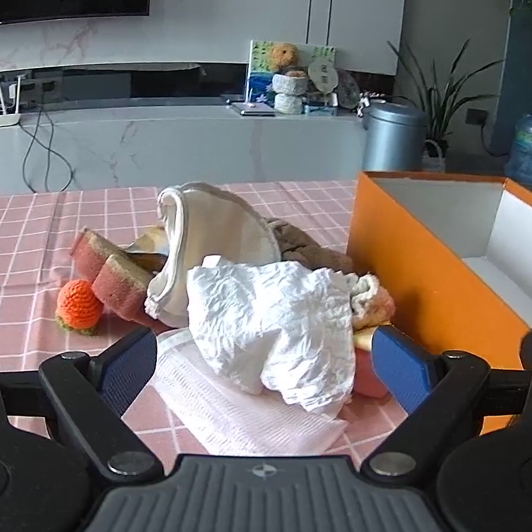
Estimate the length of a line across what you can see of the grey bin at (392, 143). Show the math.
Real size ~ 23.8 cm
Opposite edges: (365, 136), (424, 137)
Apparent size = sqrt((424 - 365)**2 + (137 - 136)**2) = 59 px
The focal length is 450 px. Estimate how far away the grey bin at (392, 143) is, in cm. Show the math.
Depth = focal length * real size / apparent size = 450 * 23.8 / 59 = 181.5 cm
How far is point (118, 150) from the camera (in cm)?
160.7
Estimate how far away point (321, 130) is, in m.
1.81
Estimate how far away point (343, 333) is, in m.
0.31
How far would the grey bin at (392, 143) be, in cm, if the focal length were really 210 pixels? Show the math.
Depth = focal length * real size / apparent size = 210 * 23.8 / 59 = 84.7 cm
